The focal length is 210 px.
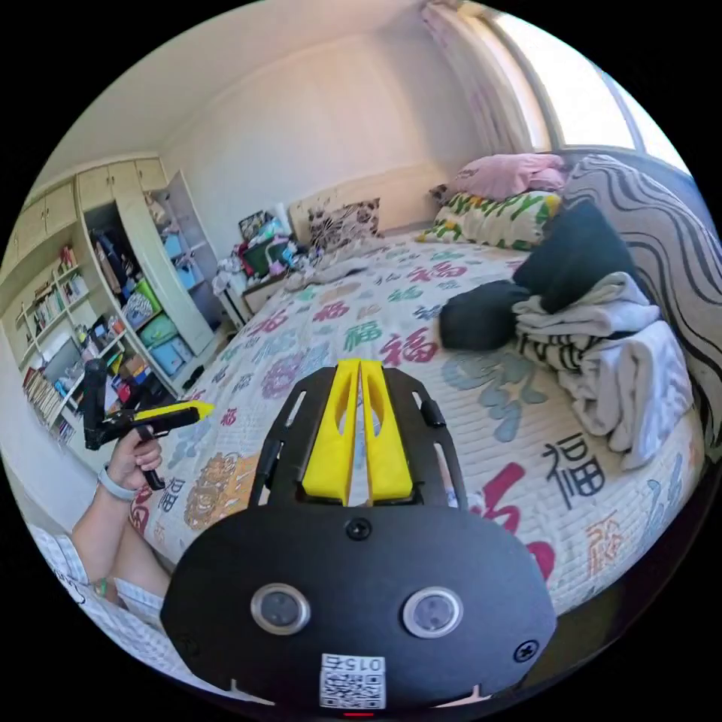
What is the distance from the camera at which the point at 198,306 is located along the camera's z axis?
2.321 metres

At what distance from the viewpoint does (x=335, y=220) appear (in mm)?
1594

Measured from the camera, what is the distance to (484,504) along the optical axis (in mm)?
188

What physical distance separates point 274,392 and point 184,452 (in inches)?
12.80

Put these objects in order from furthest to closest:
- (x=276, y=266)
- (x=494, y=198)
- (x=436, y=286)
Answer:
(x=276, y=266)
(x=494, y=198)
(x=436, y=286)

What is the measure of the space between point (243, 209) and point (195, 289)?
1253 millimetres

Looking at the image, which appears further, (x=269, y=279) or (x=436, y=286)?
(x=269, y=279)

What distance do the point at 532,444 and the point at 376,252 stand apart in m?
1.446

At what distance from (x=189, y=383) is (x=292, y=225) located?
2061 mm

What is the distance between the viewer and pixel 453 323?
14.92 inches

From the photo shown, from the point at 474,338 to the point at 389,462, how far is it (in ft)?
1.157

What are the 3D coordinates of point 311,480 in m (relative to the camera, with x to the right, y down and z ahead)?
(-0.017, 0.037, 0.062)

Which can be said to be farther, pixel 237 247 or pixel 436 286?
pixel 237 247

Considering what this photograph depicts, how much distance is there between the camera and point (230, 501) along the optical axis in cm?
28.2

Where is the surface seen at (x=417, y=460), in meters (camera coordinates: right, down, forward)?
(0.019, 0.032, 0.067)

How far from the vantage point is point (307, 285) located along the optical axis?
3.817 feet

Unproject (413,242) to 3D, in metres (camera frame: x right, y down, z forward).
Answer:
(0.340, -0.842, 1.283)

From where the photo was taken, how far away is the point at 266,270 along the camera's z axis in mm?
1893

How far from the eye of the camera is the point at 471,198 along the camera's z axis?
3.342 ft

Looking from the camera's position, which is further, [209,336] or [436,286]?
[209,336]

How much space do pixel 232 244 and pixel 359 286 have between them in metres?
2.259

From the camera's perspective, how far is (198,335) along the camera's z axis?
212.5 centimetres

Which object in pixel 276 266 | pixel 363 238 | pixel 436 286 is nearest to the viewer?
pixel 436 286
